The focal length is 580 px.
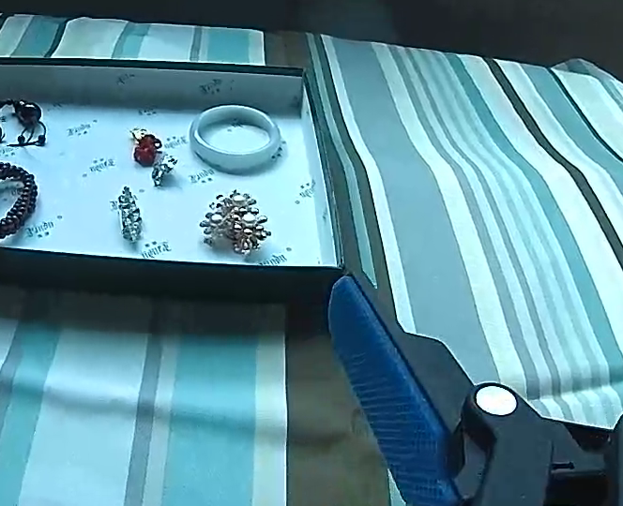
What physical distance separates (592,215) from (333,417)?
283mm

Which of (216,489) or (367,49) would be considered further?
(367,49)

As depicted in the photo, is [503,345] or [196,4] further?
[196,4]

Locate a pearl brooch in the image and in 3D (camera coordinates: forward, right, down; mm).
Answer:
[233,220], at (354, -48, -20)

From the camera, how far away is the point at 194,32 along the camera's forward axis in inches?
22.49

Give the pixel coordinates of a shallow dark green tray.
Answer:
[81, 263]

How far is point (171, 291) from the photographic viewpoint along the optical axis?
1.041 feet

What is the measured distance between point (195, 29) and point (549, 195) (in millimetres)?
399

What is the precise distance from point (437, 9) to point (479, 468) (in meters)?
0.865

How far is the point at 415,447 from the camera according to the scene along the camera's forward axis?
0.092 metres

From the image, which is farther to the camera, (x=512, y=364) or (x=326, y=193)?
(x=326, y=193)

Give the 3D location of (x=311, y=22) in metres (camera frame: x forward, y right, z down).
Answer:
(0.826, 0.010, -0.344)

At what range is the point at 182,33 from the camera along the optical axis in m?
0.559

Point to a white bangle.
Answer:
(235, 162)

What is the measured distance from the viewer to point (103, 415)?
26.9cm

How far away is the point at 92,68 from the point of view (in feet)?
1.393

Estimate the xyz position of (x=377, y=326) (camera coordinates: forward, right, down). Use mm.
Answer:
(111, 13, 14)

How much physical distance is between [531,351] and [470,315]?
0.047m

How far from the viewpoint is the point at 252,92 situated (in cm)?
45.7

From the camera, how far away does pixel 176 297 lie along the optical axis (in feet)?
1.059
